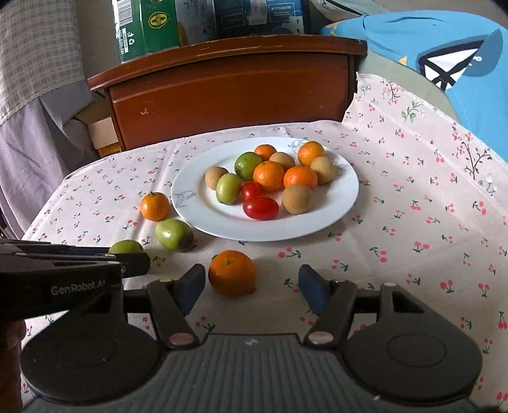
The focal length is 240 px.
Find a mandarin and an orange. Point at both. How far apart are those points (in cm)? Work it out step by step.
Mandarin: pixel (309, 151), depth ≈ 25.8 cm
Orange: pixel (231, 271), depth ≈ 14.8 cm
Gap in the image plane ≈ 13.4 cm
Depth gap = 25.8 - 14.8 = 11.0 cm
Straight-line distance = √(gap in the image plane² + depth gap²) = √(13.4² + 11.0²) = 17.3 cm
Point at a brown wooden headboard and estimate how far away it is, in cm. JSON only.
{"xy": [226, 84], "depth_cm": 34.9}
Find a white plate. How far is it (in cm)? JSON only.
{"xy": [194, 201], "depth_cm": 23.4}
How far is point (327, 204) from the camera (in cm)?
21.3
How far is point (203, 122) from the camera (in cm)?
38.9
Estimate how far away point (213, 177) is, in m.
0.243
